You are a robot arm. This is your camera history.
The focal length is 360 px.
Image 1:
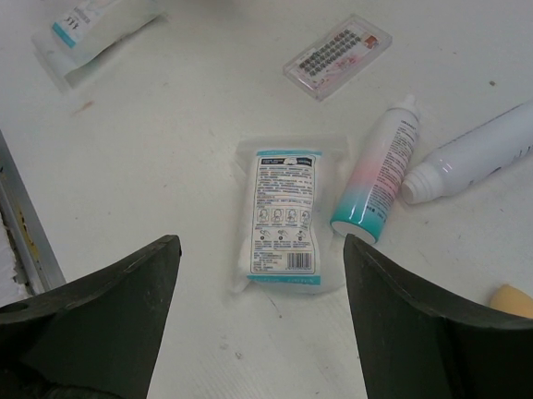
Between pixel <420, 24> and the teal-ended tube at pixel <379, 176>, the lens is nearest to the teal-ended tube at pixel <379, 176>.
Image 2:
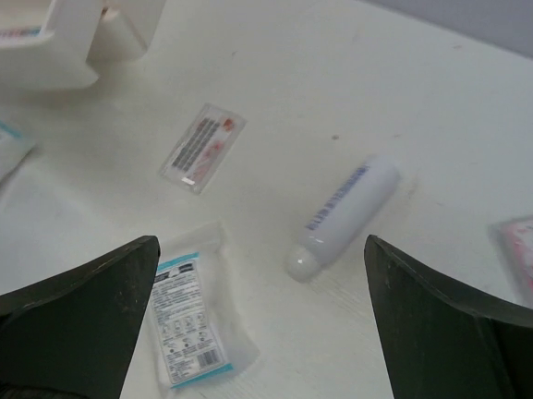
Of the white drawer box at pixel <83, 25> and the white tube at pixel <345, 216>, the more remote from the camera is the white drawer box.
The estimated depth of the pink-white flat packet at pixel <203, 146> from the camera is 19.4 in.
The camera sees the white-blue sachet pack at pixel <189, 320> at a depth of 14.1 in.
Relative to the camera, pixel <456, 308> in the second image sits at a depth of 3.0 in.
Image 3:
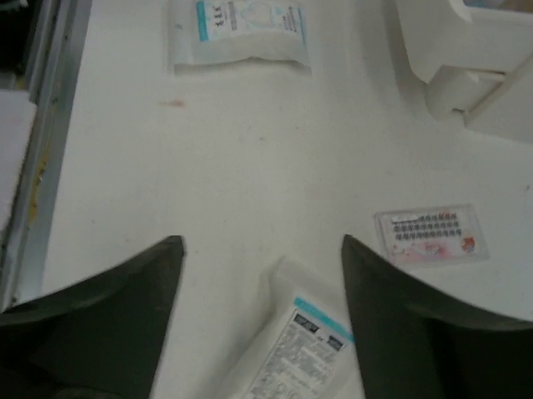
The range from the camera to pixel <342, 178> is 15.8 in.
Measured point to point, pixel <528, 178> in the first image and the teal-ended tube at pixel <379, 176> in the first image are 5.9 in apart.
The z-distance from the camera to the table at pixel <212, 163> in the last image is 15.3 in.
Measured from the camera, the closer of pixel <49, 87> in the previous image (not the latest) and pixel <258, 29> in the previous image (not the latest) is pixel <49, 87> in the previous image (not the latest).
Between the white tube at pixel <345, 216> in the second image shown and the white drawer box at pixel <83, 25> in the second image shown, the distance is 15.6 in.
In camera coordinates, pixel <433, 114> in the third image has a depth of 17.7 in.
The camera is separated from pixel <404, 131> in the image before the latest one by 17.6 in.
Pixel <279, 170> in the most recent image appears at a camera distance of 15.6 in.
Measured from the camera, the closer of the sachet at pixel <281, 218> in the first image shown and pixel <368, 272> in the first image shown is pixel <368, 272> in the first image shown.
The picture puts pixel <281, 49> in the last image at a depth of 16.7 in.
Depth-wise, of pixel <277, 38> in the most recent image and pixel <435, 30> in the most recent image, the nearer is pixel <435, 30> in the most recent image.
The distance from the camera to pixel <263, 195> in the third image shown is 15.0 in.
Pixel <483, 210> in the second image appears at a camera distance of 15.4 in.
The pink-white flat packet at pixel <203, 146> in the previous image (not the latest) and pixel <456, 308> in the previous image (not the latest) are 17.5 in apart.
